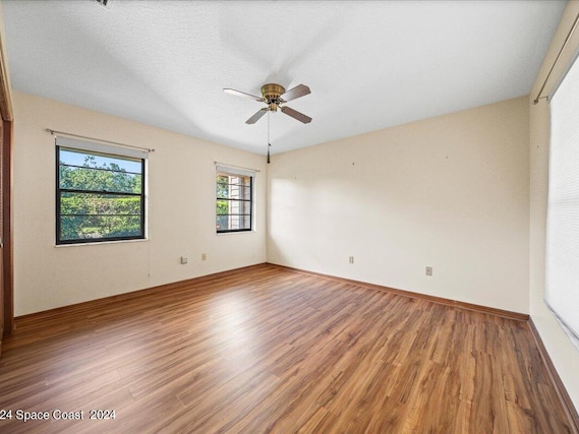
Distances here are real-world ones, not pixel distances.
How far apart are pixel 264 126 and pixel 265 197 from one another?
80.6 inches

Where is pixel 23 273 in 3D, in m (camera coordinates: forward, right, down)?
(2.73, -2.91, 0.63)

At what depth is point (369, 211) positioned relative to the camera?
12.3 ft

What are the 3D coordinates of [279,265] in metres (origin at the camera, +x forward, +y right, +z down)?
(5.13, -0.20, 1.07)

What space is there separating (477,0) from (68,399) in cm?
358

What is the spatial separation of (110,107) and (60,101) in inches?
19.0

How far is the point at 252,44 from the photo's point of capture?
1835mm

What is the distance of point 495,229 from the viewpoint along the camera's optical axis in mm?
2659

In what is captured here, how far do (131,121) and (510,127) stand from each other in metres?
4.87

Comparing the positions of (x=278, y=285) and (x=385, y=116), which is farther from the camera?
(x=278, y=285)

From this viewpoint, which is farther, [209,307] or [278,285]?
[278,285]

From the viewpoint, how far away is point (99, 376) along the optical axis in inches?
69.5

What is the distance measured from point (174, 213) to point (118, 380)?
2.61 m

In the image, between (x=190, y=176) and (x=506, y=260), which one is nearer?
(x=506, y=260)

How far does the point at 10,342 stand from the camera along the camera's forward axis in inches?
88.7

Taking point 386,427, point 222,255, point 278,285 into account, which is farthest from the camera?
point 222,255

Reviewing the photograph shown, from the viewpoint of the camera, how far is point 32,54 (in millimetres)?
2054

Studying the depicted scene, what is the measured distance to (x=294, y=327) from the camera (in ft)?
8.03

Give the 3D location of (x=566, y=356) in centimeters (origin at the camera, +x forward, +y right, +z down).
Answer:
(142, 179, 90)

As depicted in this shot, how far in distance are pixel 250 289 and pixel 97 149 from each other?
282 cm

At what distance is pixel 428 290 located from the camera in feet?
10.3

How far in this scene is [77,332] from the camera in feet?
7.92

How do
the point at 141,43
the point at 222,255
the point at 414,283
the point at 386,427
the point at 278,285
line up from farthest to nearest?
the point at 222,255, the point at 278,285, the point at 414,283, the point at 141,43, the point at 386,427
